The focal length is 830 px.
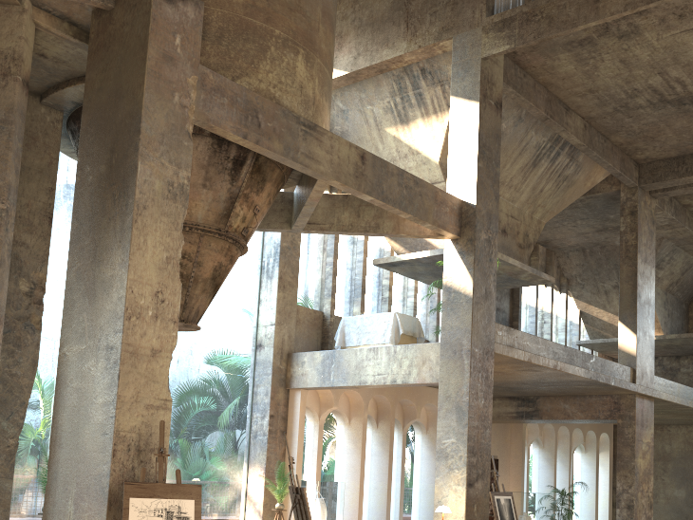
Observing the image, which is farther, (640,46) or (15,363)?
(640,46)

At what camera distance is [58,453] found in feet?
26.6

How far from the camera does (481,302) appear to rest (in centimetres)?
1375

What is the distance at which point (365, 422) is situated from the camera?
58.0ft

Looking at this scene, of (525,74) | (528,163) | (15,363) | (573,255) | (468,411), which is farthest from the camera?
(573,255)

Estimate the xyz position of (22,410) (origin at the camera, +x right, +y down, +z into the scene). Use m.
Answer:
(-4.20, 1.95, 10.80)

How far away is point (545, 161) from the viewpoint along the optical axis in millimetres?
18565

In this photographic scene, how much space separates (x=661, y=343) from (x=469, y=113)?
14037 mm

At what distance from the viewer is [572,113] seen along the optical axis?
1760 centimetres

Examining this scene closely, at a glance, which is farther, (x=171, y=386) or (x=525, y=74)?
(x=171, y=386)

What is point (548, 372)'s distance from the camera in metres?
16.0

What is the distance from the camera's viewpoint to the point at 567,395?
19770 mm

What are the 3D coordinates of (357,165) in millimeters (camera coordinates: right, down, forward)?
(160, -1324, 12154)

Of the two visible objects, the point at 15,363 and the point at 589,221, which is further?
the point at 589,221

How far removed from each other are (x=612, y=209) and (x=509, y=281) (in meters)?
4.75

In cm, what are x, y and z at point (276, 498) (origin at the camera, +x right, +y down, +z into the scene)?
(-132, 445, 1525)

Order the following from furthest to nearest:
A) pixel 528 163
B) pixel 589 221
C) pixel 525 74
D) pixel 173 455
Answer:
pixel 173 455, pixel 589 221, pixel 528 163, pixel 525 74

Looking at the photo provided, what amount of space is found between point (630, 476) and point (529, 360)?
18.7ft

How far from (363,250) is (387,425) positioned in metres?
3.96

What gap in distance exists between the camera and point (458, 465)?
12976 mm

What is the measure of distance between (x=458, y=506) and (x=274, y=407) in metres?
4.76

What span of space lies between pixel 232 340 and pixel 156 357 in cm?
5341

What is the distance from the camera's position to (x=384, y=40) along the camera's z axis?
53.3 feet
